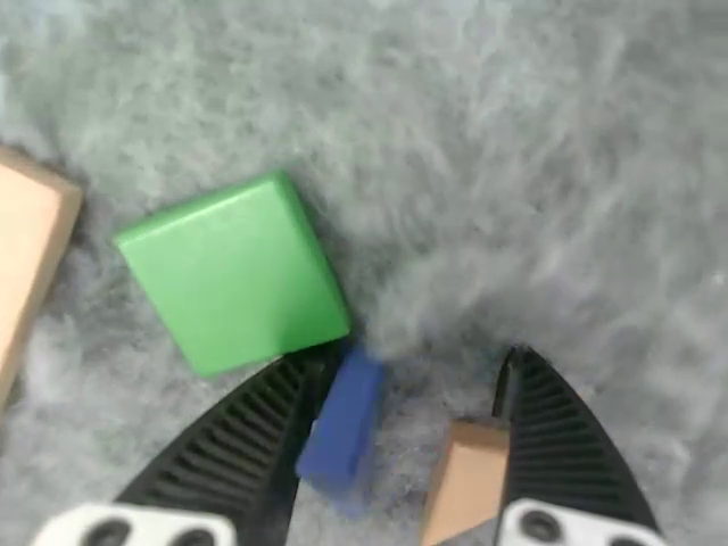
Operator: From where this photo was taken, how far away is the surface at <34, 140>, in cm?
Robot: 9.9 centimetres
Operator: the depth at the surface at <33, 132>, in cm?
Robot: 9.9 centimetres
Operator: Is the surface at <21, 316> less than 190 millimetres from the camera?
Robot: Yes
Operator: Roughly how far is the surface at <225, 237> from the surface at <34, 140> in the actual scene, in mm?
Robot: 42 millimetres
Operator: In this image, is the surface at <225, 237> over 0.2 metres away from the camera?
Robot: No
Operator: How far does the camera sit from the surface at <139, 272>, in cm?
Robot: 10.1 centimetres
